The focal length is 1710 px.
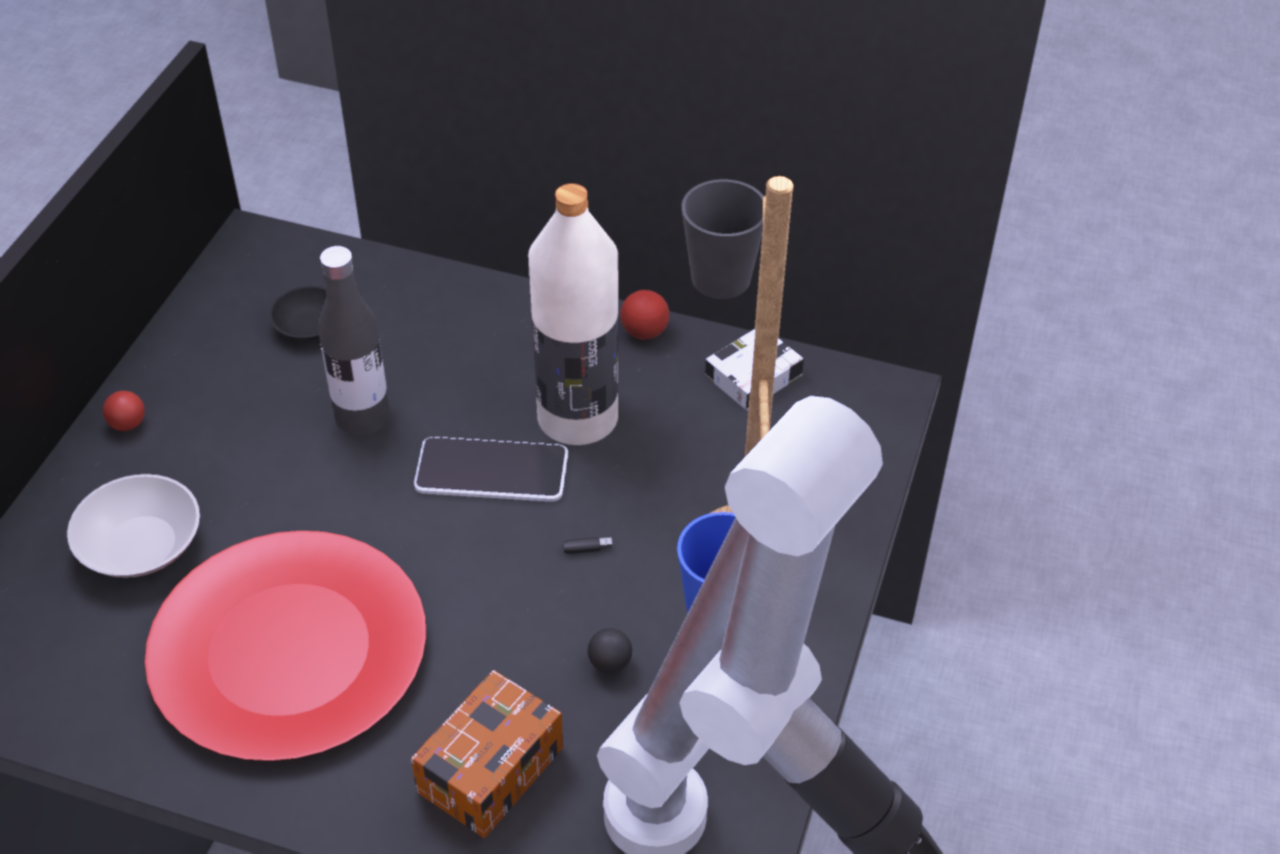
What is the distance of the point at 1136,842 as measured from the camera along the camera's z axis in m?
2.51

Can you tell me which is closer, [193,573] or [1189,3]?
[193,573]

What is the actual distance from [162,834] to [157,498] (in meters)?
0.76

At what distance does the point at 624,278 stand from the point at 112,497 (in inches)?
35.13

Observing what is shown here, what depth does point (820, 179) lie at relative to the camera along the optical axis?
7.149 feet

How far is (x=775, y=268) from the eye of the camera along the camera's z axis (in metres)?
1.43

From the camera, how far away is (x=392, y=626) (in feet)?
5.44

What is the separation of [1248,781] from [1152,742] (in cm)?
14.8

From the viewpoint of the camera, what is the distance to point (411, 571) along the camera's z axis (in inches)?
67.62

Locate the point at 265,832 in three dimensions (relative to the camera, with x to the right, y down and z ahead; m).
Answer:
(-0.333, 0.361, 1.521)

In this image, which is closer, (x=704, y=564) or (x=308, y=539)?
(x=704, y=564)

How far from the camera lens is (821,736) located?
1207 mm

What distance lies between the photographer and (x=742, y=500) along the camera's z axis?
42.43 inches

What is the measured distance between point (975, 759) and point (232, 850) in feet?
3.66

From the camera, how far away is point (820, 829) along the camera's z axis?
2524mm

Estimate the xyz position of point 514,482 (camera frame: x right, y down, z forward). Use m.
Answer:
(-0.131, 0.058, 1.786)

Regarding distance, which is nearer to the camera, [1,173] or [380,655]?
[380,655]
